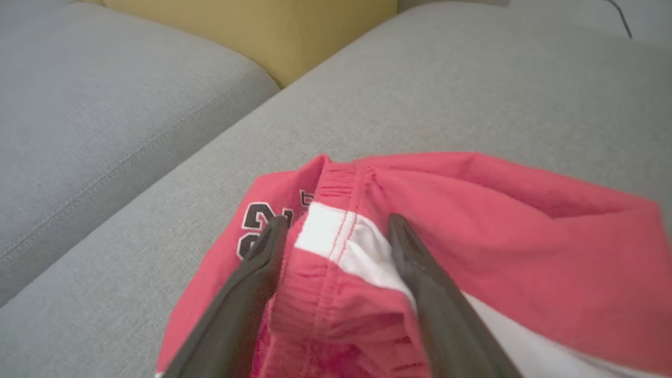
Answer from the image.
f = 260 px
hey which is further back, the yellow backrest at (262, 31) or the spot at pixel (428, 281)
Tell me briefly.
=> Probably the yellow backrest at (262, 31).
Which one is deeper in the image, the spot at pixel (310, 240) or the spot at pixel (132, 142)? Tell me briefly.
=> I think the spot at pixel (132, 142).
How far into the scene is the spot at pixel (354, 235), counting from the camera? Tell me briefly.
=> The camera is 9.1 centimeters from the spot at pixel (354, 235).
Need the farther of the spot at pixel (356, 279) and the spot at pixel (374, 95) from the camera. Tell me briefly.
=> The spot at pixel (374, 95), I'd say.
What's the depth to the spot at pixel (590, 44)? Tell me briefly.
=> The depth is 28.5 centimeters.
how far between the spot at pixel (356, 279) and the spot at pixel (132, 142)
Tell me briefly.
=> Close to 40.9 centimeters.
How far is the spot at pixel (310, 240) away from the yellow backrest at (262, 31)? Tell me briefly.
=> Looks like 47.0 centimeters.
Kindly provide the distance between the spot at pixel (374, 95) and the spot at pixel (590, 44). Tell me briefly.
=> They're about 27.2 centimeters apart.
